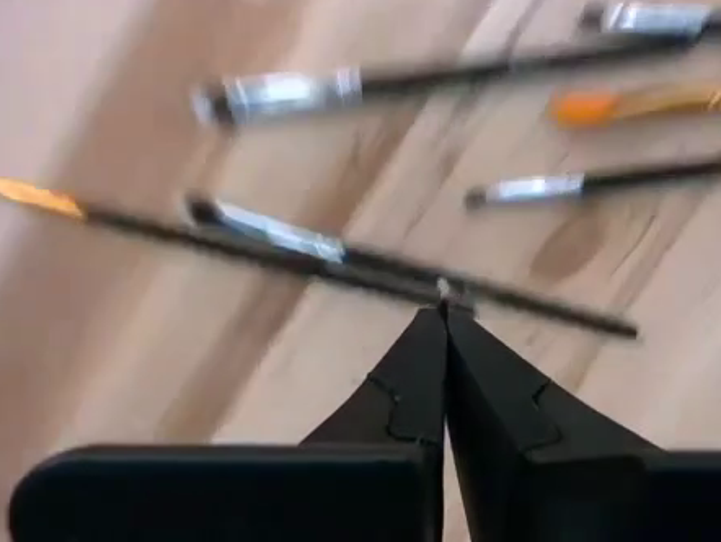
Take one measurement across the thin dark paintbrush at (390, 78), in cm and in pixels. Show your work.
Real size ≈ 15.3 cm
Edge pixels: (195, 106), (679, 37)
Size in the image = √((679 - 195)² + (106 - 37)²) = 489 px
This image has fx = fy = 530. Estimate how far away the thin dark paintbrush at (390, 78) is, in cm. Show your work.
Distance = focal length · real size / size in the image = 530 · 15.3 / 489 = 16.6 cm
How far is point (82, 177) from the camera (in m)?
0.17
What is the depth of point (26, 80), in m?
0.16
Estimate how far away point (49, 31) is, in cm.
15.7
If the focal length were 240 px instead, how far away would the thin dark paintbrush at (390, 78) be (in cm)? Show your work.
Distance = focal length · real size / size in the image = 240 · 15.3 / 489 = 7.5 cm
